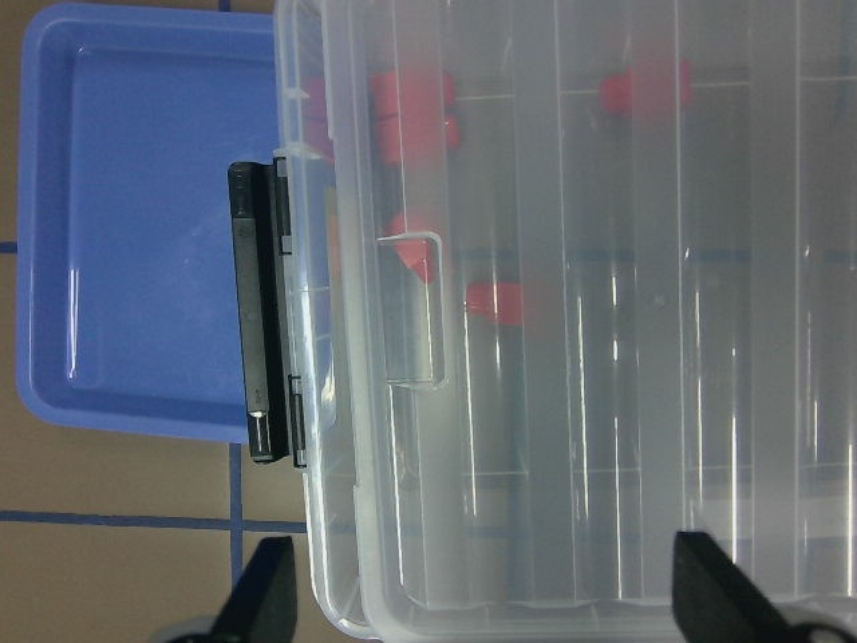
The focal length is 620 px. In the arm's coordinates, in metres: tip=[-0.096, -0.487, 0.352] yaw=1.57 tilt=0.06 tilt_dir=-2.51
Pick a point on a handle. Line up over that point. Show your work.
Handle: at (261, 308)
Spot straight below the gripper: (467, 367)
Offset right in the image ≈ -0.117 m
Offset up in the image ≈ 0.057 m
Image right, in the arm's axes = (cos(yaw), sin(yaw)) = (cos(1.57), sin(1.57)) = (0.001, 1.000)
Image up, in the arm's axes = (-sin(yaw), cos(yaw)) = (-1.000, 0.001)
Move = offset right × image right + offset up × image up = -0.117 × (0.001, 1.000) + 0.057 × (-1.000, 0.001) = (-0.057, -0.117) m
New position = tip + move = (-0.096, -0.487) + (-0.057, -0.117) = (-0.153, -0.604) m
Distance to move = √((-0.057)² + (-0.117)²) = 0.130 m
Already lined up (within 0.02 m)? 0.130 ≥ 0.02, so no
